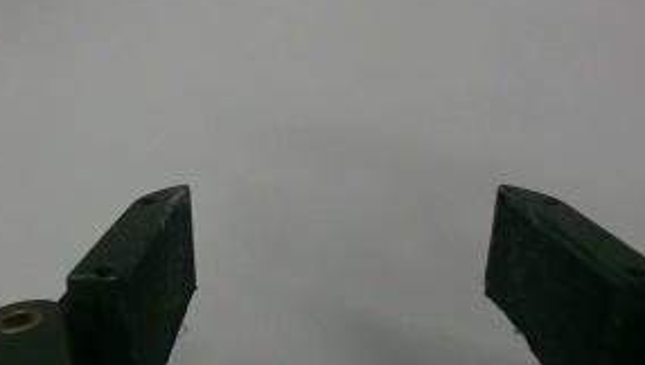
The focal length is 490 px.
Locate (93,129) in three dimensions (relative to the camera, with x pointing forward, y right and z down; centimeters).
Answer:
(17.4, -8.3, -1.9)

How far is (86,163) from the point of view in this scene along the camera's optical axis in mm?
164

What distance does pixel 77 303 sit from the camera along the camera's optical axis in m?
0.064

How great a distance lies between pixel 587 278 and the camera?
0.239 ft

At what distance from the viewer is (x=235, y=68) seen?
0.649 ft

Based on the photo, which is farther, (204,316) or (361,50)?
(361,50)

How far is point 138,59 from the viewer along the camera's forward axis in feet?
0.655

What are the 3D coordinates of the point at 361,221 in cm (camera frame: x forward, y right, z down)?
(15.4, 1.2, 1.2)

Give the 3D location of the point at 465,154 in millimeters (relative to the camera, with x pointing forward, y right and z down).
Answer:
(174, 50, -10)

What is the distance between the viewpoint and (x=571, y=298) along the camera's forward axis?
3.01 inches

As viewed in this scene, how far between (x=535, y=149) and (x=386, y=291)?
0.264 feet

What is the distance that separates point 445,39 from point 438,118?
0.164ft

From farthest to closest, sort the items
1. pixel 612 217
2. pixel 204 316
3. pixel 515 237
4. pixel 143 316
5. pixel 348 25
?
pixel 348 25 → pixel 612 217 → pixel 204 316 → pixel 515 237 → pixel 143 316

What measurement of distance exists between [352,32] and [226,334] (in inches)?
5.61

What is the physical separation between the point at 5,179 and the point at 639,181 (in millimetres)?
213

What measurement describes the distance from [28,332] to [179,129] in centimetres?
12.3

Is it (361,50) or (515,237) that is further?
(361,50)

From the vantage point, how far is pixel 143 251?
72 millimetres

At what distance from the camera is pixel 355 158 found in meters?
0.171

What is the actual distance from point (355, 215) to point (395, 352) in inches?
1.75

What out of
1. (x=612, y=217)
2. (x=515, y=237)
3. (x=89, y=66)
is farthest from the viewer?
(x=89, y=66)

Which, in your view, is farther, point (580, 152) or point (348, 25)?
point (348, 25)

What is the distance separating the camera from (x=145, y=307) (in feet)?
0.234
